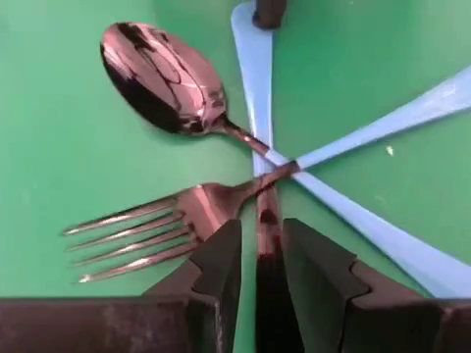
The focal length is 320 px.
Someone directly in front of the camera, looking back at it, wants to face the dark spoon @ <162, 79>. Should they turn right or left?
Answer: right
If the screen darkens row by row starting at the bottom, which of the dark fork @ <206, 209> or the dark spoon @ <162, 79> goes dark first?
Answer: the dark fork
